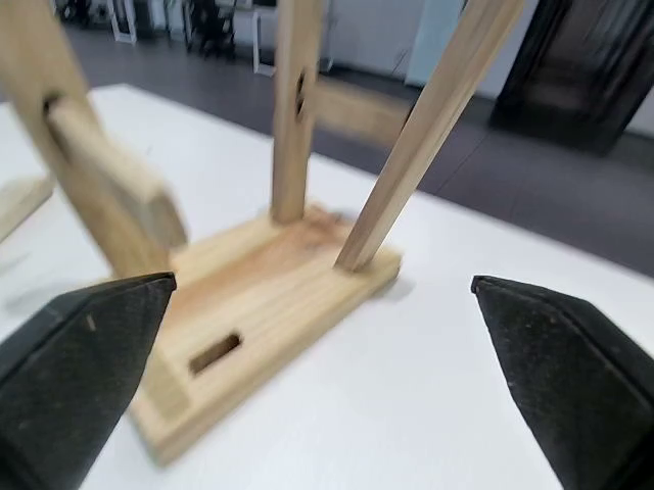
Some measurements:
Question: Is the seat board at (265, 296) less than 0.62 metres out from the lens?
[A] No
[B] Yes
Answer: B

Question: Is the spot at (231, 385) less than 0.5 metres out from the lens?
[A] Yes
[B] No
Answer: A

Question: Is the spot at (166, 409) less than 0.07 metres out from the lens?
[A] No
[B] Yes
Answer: A

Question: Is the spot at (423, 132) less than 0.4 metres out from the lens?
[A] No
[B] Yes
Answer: B

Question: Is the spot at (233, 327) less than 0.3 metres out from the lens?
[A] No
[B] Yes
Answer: B

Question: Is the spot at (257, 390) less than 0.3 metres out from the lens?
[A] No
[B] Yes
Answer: B

